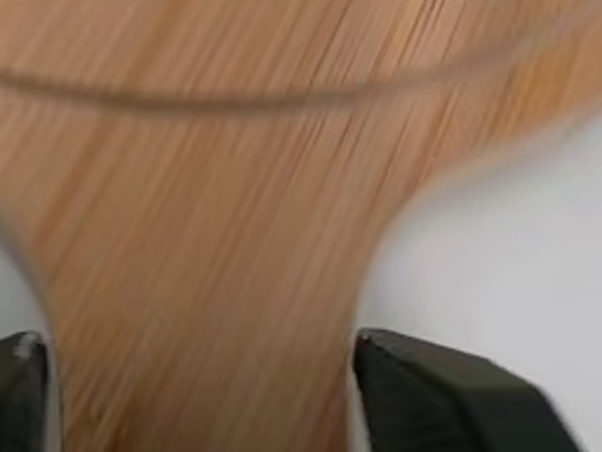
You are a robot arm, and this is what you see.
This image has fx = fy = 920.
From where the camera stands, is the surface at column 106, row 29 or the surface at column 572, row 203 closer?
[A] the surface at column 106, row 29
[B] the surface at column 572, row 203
A
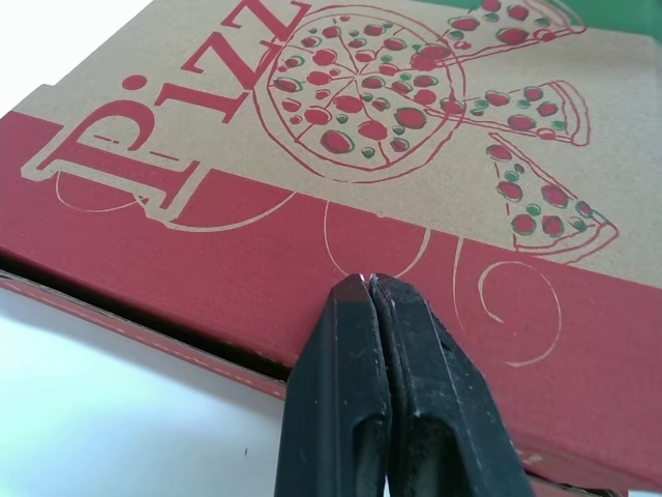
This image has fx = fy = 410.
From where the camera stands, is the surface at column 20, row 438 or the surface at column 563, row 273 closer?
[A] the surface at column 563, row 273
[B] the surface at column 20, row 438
A
